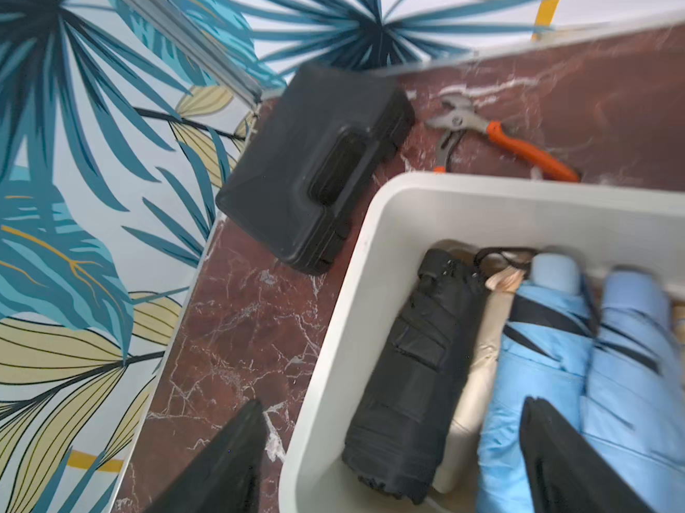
end effector approach offset of the black folded umbrella at x=415, y=368 (mm): 106
the black folded umbrella at x=415, y=368 lateral offset from jaws (mm; count right as positive): 13
